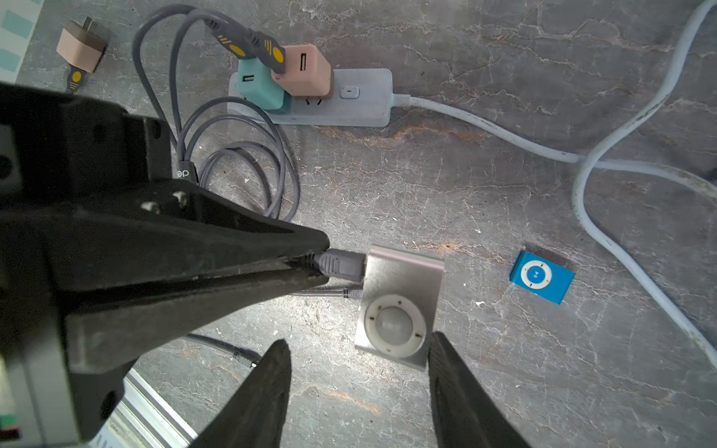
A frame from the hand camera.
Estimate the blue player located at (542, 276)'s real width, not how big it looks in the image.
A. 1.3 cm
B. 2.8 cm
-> B
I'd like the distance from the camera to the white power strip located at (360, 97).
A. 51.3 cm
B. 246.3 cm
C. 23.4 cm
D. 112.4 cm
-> C
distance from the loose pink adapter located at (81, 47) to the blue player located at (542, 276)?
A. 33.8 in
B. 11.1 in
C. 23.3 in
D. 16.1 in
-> C
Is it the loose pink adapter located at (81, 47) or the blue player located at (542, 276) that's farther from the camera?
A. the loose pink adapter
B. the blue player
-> A
